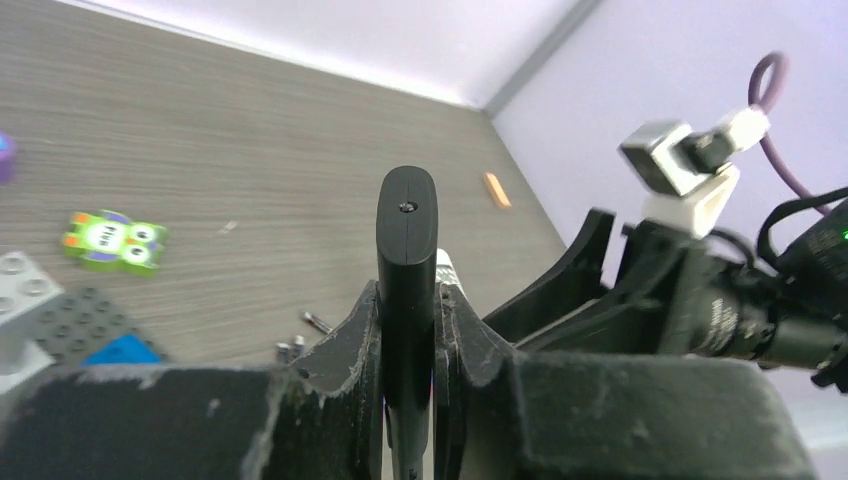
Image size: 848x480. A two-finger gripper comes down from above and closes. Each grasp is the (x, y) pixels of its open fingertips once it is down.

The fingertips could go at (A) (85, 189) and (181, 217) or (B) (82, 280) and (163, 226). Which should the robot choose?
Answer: B

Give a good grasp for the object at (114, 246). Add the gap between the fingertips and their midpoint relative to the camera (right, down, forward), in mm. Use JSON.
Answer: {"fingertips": [[60, 232], [167, 254]], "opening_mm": 83, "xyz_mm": [-280, 3, 390]}

